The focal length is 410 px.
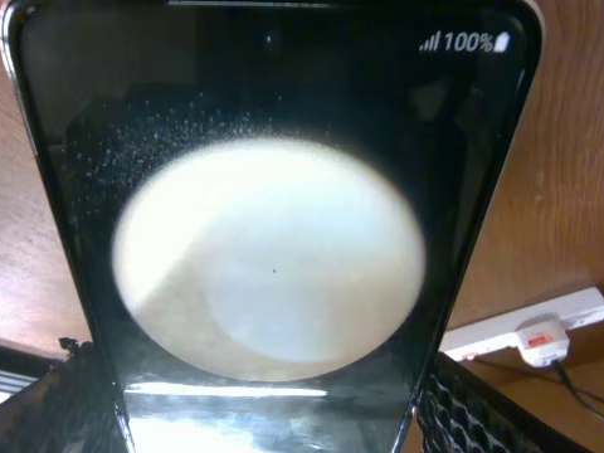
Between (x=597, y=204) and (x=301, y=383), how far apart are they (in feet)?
1.186

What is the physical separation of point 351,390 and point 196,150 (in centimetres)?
6.1

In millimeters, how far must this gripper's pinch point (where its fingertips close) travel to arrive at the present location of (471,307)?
440

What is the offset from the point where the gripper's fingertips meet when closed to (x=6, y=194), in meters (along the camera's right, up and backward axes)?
(-0.166, 0.053, -0.133)

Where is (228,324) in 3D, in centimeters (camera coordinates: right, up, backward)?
(-1.4, -1.8, -7.6)

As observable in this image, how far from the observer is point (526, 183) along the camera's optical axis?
30.8cm

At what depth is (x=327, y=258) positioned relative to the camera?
0.230ft

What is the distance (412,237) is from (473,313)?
1.564 ft

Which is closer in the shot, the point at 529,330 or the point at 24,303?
the point at 24,303

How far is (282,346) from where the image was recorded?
79 mm

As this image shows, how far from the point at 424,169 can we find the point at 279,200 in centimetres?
2.3

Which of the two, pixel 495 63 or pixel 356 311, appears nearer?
pixel 495 63

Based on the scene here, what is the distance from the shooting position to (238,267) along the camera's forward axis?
7.0 centimetres

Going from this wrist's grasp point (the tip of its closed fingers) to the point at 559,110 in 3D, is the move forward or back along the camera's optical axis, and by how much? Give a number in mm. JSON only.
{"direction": "forward", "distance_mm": 160}

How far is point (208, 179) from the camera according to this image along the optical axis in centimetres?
6.2

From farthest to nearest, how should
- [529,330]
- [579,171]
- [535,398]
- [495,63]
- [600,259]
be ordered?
[535,398]
[529,330]
[600,259]
[579,171]
[495,63]

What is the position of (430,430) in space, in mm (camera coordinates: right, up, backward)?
(29, -46, -93)

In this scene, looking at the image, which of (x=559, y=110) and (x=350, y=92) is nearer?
(x=350, y=92)

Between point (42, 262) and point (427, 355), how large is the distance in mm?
292

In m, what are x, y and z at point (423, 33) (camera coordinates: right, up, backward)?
(0.016, 0.025, -0.054)

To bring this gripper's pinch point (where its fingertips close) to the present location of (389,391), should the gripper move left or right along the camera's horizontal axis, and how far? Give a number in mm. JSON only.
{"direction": "right", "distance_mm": 27}

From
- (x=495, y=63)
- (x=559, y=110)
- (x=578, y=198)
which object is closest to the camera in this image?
(x=495, y=63)

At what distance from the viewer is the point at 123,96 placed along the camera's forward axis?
0.056m

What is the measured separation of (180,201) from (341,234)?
0.027 metres

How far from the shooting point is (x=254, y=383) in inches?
3.34

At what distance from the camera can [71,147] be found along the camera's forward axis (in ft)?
0.194

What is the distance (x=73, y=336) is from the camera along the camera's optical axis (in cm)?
38.2
